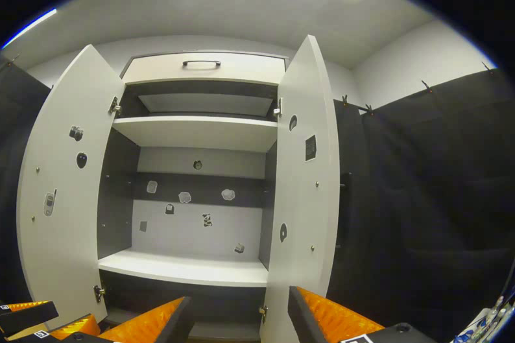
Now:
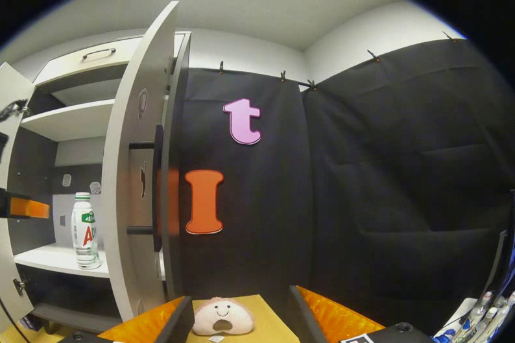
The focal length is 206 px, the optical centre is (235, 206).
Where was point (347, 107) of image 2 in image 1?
[402, 135]
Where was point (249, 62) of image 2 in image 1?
hidden
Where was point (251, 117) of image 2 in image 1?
hidden
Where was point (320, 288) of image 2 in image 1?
[367, 300]
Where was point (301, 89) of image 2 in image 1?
[360, 113]
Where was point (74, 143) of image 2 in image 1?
[159, 150]
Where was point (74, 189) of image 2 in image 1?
[159, 196]
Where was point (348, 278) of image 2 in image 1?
[393, 291]
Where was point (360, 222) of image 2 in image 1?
[408, 241]
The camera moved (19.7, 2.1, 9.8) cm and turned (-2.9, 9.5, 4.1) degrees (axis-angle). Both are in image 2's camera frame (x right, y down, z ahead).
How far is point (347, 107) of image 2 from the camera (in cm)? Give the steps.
Same point in image 1: (402, 135)
Lens distortion: too large to triangulate
Depth ≈ 90.3 cm
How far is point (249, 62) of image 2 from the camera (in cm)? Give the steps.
Same point in image 1: hidden, so can't triangulate
Depth ≈ 137.8 cm
